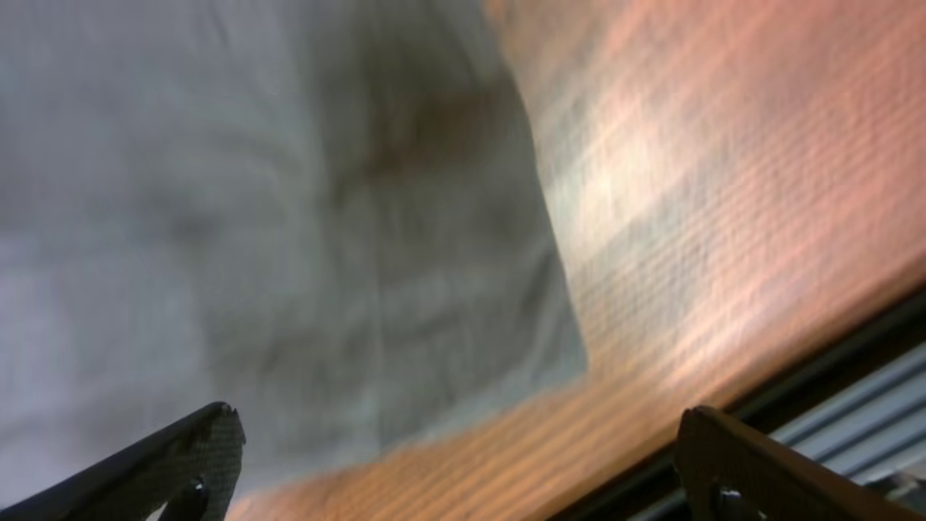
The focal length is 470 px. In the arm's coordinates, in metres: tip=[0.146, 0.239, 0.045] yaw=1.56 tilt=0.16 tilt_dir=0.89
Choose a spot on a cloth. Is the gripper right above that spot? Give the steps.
Cloth: at (278, 245)
Going straight down, the gripper lands at: (436, 280)
Error right in the image ≈ -0.045 m
Error up in the image ≈ 0.014 m
Image right, in the arm's axes = (cos(yaw), sin(yaw)) = (cos(1.56), sin(1.56)) = (0.011, 1.000)
Image up, in the arm's axes = (-sin(yaw), cos(yaw)) = (-1.000, 0.011)
Move = error right × image right + error up × image up = -0.045 × (0.011, 1.000) + 0.014 × (-1.000, 0.011) = (-0.014, -0.045) m
Goal = tip + move = (0.146, 0.239) + (-0.014, -0.045) = (0.132, 0.194) m
Length of the move = √((-0.014)² + (-0.045)²) = 0.047 m
Lined up (within 0.02 m)? 0.047 ≥ 0.02, so no
